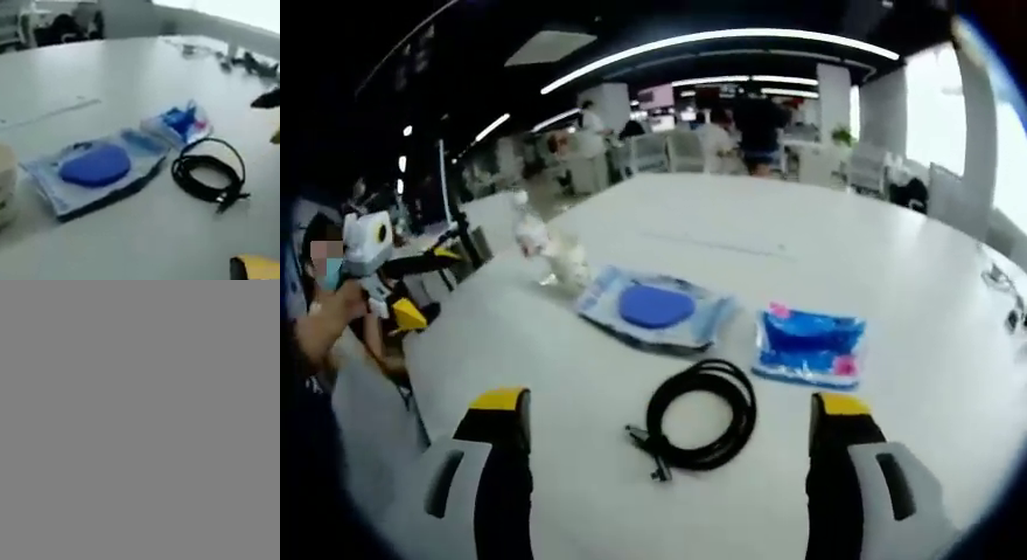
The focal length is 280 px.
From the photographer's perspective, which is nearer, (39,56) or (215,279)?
(215,279)

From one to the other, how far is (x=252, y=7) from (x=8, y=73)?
2206 millimetres

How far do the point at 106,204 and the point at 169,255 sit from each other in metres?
0.104

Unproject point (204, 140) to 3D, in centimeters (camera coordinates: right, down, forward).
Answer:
(12.2, 0.1, 51.1)

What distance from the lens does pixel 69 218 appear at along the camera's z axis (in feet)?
1.005

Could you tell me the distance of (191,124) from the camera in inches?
21.59

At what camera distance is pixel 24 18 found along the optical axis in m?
2.845

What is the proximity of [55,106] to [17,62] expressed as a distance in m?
0.406

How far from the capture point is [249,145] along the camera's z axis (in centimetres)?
53.3

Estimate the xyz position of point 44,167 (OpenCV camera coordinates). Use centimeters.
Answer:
(-12.7, 3.8, 35.4)

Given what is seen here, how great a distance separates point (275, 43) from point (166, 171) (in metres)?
2.222

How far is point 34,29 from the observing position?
2.543 meters

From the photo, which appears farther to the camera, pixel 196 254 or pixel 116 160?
pixel 116 160

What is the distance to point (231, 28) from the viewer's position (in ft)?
7.547

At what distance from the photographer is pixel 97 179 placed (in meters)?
0.356

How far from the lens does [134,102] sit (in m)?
0.632

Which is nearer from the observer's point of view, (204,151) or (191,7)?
(204,151)

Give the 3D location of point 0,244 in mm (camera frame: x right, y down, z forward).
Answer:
(-143, 113, 251)

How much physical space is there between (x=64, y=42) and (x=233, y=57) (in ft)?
5.646

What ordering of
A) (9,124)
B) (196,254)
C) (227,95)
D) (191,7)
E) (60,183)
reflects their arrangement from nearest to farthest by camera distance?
(196,254) < (60,183) < (9,124) < (227,95) < (191,7)

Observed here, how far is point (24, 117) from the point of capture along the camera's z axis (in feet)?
1.663

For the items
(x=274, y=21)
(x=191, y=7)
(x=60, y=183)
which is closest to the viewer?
(x=60, y=183)

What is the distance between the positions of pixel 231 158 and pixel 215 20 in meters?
2.284
